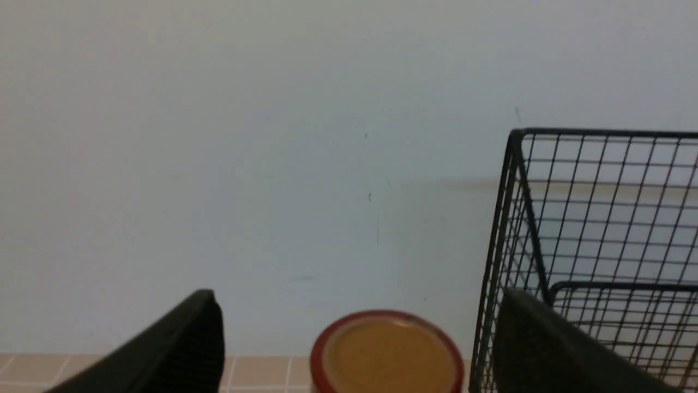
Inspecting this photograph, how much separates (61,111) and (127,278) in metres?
0.142

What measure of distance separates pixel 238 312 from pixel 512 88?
283mm

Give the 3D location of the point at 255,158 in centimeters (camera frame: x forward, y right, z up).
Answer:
(35.6, -6.9, 3.2)

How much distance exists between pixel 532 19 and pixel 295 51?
15.2 centimetres

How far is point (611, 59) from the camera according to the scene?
320 millimetres

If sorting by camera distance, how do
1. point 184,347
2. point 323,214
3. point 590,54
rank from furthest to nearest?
point 323,214
point 590,54
point 184,347

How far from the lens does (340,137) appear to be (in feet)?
1.144

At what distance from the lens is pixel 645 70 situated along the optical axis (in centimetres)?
32.2

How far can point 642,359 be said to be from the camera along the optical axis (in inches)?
16.39

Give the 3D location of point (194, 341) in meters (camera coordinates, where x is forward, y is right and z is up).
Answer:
(0.095, -0.030, -0.027)

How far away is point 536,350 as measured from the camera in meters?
0.094

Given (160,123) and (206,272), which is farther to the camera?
(206,272)

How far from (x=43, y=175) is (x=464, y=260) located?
1.067 feet

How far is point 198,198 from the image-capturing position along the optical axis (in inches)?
14.64

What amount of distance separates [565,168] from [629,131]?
46 mm

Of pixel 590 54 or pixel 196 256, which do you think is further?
pixel 196 256

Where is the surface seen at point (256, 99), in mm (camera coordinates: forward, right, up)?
(338, -65, 71)

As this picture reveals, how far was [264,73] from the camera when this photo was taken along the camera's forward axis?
0.330 m

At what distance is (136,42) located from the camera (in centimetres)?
32.2

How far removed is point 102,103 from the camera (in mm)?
339

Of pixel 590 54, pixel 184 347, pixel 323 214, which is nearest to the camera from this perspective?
pixel 184 347

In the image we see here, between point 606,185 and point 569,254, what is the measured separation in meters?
0.058

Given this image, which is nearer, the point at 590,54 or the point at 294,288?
the point at 590,54
